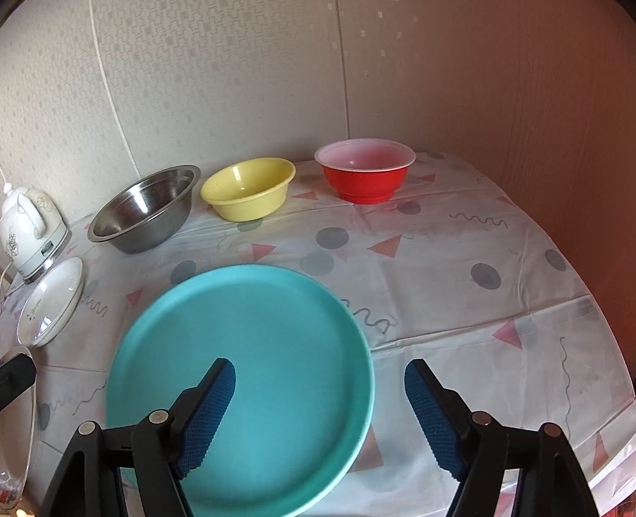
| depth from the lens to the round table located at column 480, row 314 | 18.3 cm |
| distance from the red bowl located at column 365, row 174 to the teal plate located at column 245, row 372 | 21.0 cm |
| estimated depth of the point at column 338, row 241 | 26.1 cm |
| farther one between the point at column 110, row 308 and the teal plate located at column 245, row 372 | The point at column 110, row 308 |
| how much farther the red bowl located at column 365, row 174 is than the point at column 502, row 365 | 11.3 cm |
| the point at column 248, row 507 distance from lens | 10.0 cm |
